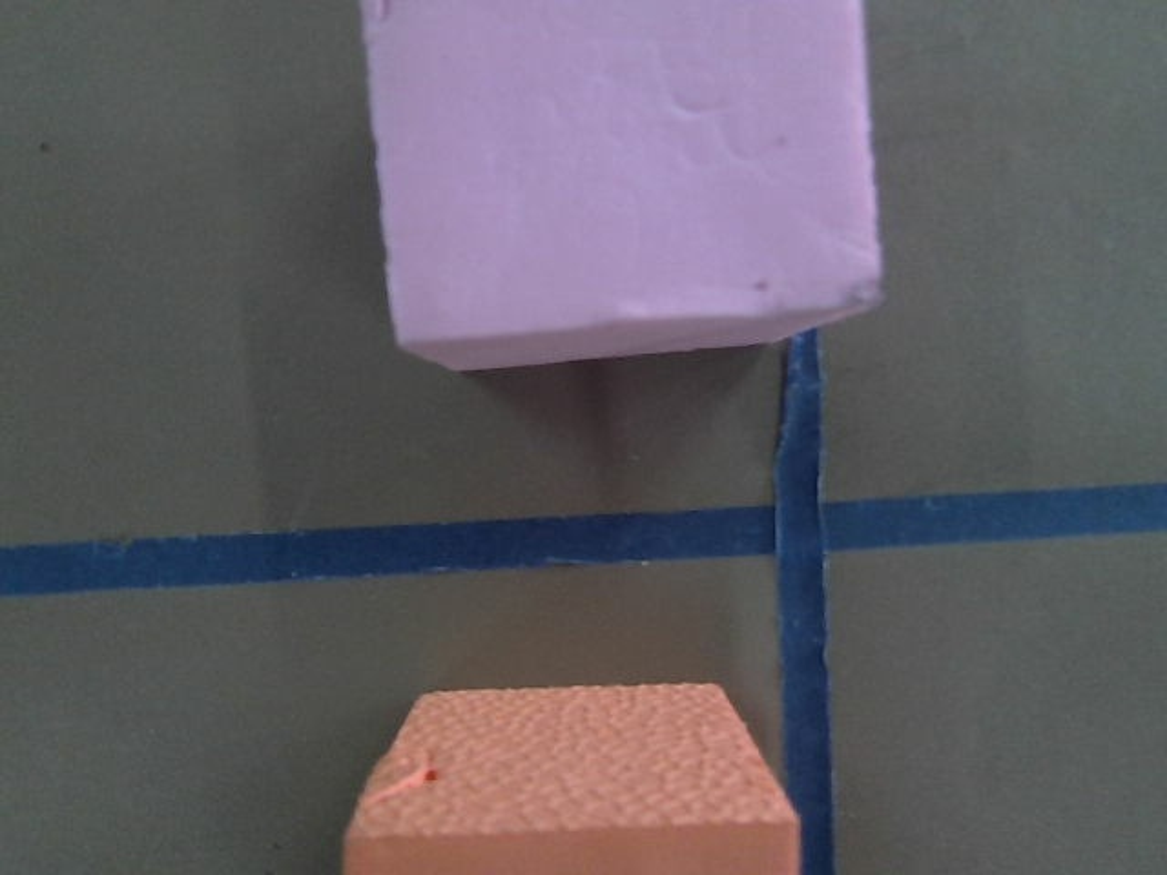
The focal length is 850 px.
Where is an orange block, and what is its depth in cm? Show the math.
Position in the image: (566, 779)
Edges: (371, 780), (774, 780)
Size in the image = 774 - 371 = 403 px
Real size ≈ 5.7 cm
Distance from the camera = focal length · real size / size in the image = 850 · 5.7 / 403 = 12.0 cm
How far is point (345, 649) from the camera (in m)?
0.166
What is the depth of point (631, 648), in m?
0.167
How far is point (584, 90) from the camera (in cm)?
10.5
